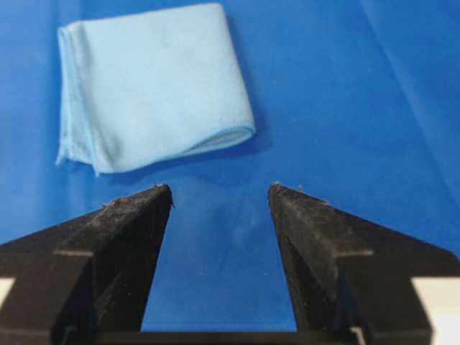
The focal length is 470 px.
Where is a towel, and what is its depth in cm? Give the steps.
Location: (154, 90)
Endpoints: (61, 101), (241, 77)
Apparent span = √((241 − 61)² + (101 − 77)²) = 182 px
True span ≈ 14.8 cm
Distance = focal length × true span / apparent span = 470 × 14.8 / 182 = 38.2 cm
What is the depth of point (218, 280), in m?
0.31
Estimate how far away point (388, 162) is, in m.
0.34
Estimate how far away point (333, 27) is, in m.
0.41
